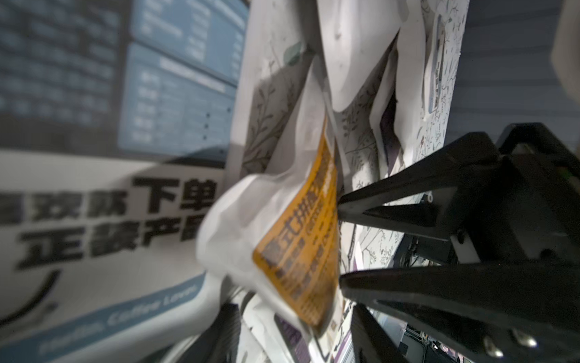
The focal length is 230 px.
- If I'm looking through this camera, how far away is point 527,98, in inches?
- 18.7 in
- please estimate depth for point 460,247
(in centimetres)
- 13.2 cm
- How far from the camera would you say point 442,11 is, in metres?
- 0.281 m
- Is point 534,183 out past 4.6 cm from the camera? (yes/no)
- yes
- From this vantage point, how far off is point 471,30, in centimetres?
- 48.8 cm
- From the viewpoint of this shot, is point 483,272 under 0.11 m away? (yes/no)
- yes
